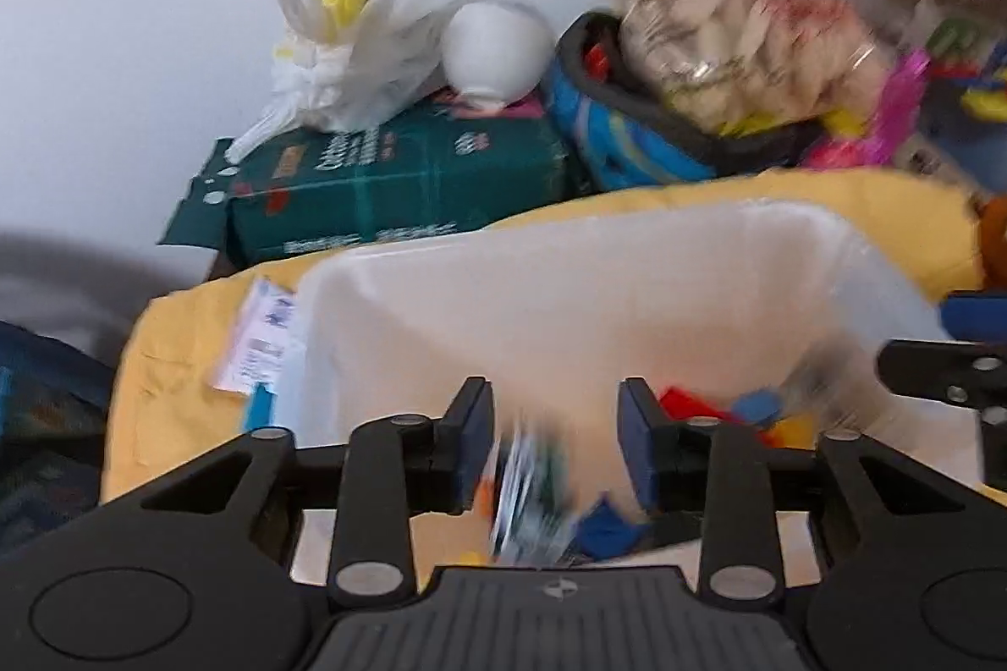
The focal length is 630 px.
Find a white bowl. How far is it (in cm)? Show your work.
Position in the image: (497, 52)
Edge pixels: (468, 107), (517, 2)
Size in the image = sqrt((517 - 468)**2 + (107 - 2)**2) = 116 px
Actual size ~ 9.7 cm
Distance = focal length * actual size / size in the image = 630 * 9.7 / 116 = 52.7 cm
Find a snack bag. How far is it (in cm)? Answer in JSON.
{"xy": [742, 30], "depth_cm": 45.6}
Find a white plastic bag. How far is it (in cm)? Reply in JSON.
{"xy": [353, 47], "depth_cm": 42.1}
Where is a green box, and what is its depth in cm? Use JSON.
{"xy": [404, 183], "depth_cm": 45.1}
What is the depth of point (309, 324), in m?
0.25
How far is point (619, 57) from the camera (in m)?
0.50
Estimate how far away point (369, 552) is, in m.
0.07
